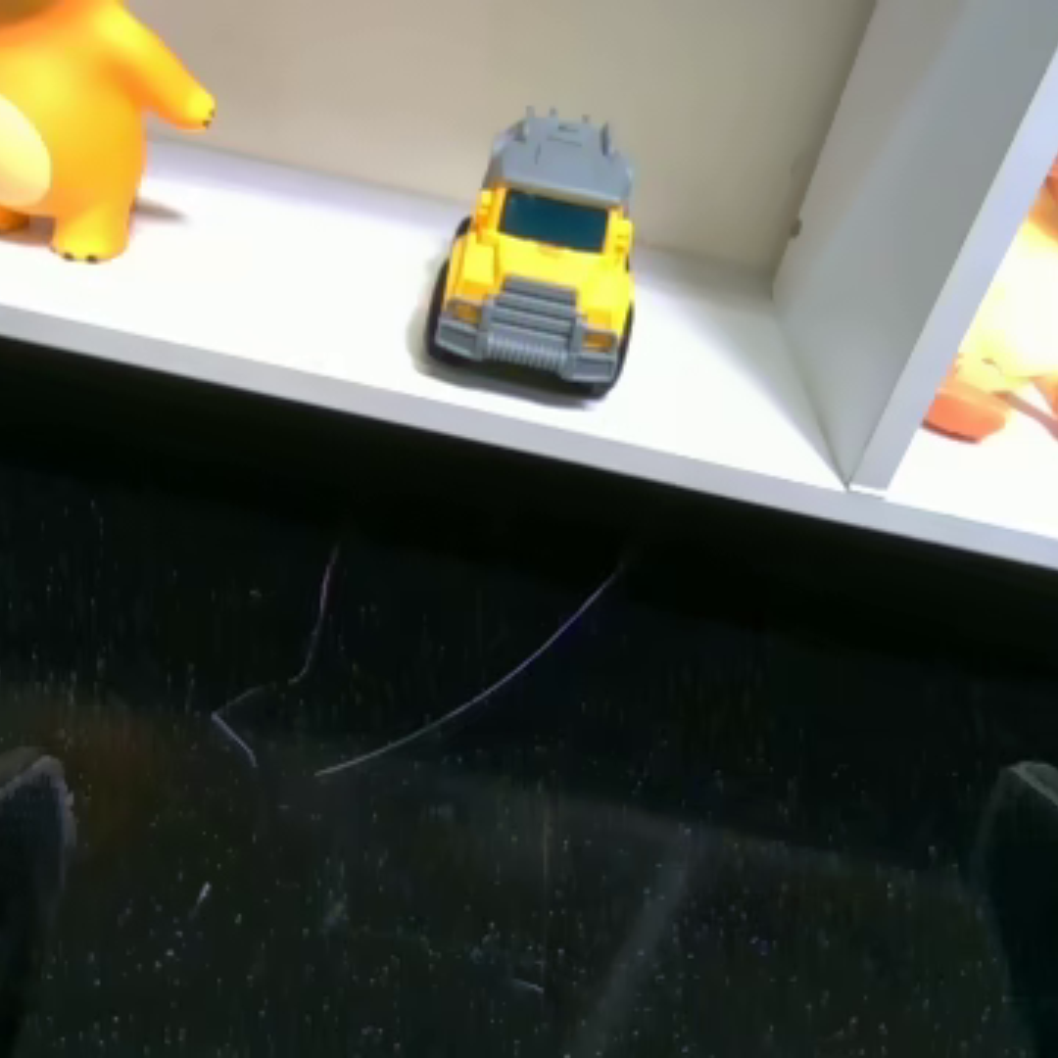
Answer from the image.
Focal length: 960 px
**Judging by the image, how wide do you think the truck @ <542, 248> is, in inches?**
It's about 2.0 in across.

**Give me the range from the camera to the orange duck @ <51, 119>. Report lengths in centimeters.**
28.9 cm.

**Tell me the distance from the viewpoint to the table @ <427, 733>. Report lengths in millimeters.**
301 mm or so.

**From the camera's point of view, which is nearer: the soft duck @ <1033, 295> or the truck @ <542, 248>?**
That's the truck.

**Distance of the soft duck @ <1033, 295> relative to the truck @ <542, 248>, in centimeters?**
My estimate is 18.7 cm.

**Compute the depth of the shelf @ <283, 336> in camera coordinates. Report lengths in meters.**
Roughly 0.298 m from the viewpoint.

